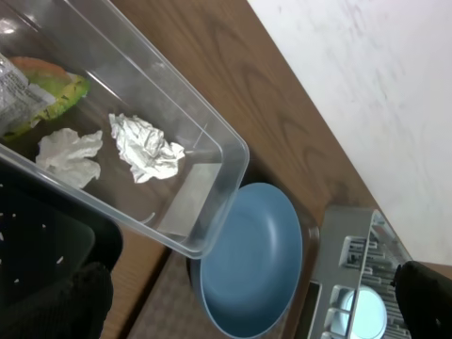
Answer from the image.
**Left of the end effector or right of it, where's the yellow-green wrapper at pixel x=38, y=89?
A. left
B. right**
A.

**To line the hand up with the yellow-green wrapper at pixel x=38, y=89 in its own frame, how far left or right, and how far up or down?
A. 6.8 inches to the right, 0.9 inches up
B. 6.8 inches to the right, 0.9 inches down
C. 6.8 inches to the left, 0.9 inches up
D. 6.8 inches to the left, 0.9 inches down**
C.

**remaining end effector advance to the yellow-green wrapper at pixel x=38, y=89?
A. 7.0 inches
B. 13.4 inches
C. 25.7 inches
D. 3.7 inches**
A.

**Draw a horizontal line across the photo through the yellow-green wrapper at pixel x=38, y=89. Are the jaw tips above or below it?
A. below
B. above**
A.

